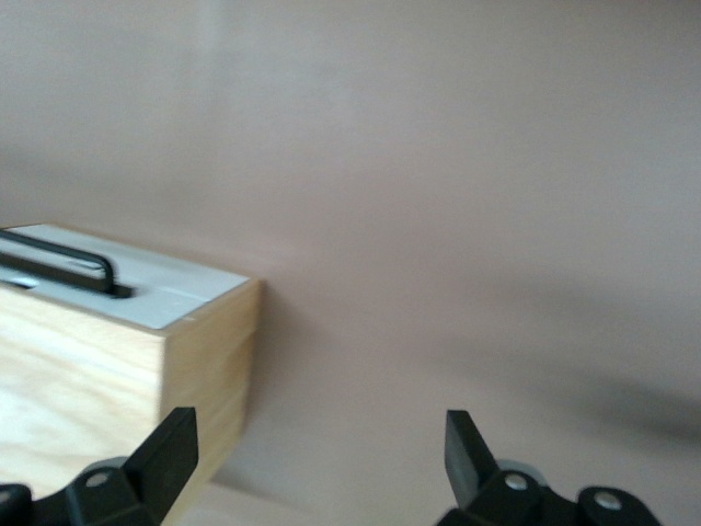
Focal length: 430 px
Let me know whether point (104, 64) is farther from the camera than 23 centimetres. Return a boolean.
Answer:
true
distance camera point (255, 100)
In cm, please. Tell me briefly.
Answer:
It's 50.0 centimetres away.
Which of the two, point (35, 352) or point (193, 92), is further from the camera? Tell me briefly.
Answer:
Point (193, 92) is farther.
